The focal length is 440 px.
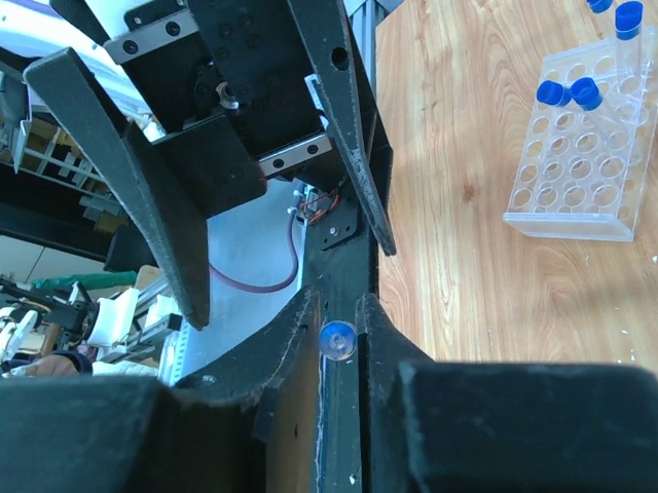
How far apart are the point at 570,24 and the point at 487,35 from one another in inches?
3.58

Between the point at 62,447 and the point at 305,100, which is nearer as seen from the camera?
the point at 62,447

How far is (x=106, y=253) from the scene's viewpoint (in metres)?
4.630

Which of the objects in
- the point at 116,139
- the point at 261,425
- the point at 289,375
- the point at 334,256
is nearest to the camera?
the point at 261,425

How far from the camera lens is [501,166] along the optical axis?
367 mm

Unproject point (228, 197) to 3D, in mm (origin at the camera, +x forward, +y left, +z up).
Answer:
(236, 52, 26)

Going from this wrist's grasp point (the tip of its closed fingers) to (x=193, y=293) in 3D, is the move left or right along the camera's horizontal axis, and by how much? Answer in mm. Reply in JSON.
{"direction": "left", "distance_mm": 59}

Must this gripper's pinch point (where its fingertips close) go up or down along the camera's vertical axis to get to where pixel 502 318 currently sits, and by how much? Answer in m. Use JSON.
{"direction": "down", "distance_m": 0.037}

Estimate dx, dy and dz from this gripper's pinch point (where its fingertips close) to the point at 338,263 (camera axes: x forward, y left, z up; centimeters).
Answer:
(35.6, -0.8, -0.2)

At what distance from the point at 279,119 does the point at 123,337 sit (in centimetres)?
95.8

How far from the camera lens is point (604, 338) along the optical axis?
0.260 meters

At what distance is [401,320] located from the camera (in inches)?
15.83

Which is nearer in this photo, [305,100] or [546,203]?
[305,100]

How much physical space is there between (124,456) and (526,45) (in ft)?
1.475

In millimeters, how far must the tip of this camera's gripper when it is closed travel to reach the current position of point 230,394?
87

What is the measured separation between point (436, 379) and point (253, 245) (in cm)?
68.5

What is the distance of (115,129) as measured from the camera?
17.7 cm

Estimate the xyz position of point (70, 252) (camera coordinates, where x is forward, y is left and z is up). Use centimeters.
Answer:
(436.5, 247.2, -5.4)

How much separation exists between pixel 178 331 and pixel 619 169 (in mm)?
775

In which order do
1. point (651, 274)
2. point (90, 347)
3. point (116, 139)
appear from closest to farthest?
point (116, 139), point (651, 274), point (90, 347)

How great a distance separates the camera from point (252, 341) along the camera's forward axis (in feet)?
0.320

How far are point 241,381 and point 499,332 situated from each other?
0.938 ft

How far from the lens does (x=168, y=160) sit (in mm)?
210

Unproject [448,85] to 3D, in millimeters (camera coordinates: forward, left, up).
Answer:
(456, -127, 170)

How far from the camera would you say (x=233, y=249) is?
2.525ft

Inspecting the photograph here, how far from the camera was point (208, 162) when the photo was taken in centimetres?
21.8

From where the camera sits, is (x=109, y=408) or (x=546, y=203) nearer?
(x=109, y=408)
